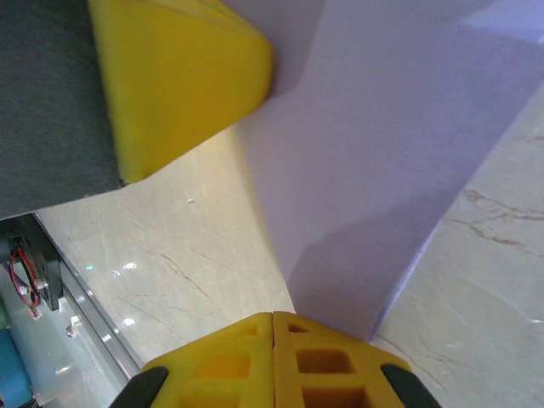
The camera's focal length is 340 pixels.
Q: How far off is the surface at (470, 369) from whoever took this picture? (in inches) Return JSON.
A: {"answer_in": 2.6}
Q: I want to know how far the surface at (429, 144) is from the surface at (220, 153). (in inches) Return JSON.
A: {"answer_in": 2.4}
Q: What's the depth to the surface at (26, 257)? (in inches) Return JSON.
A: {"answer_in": 12.4}
